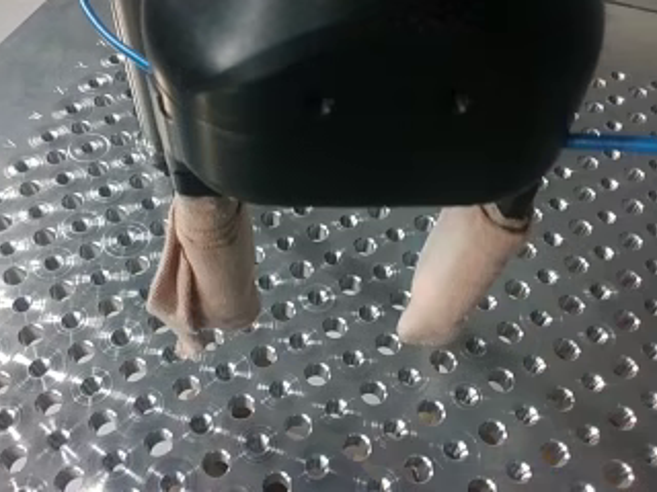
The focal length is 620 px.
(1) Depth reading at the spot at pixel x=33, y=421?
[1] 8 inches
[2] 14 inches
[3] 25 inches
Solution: [1]
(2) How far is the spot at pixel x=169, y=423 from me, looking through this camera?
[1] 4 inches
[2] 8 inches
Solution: [2]
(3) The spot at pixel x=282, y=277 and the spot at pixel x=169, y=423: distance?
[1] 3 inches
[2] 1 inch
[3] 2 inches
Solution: [1]
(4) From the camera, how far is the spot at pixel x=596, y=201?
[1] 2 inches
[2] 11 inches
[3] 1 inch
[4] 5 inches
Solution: [2]
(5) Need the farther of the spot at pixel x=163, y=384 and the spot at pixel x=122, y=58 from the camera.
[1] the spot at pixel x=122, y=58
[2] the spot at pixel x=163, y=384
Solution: [1]
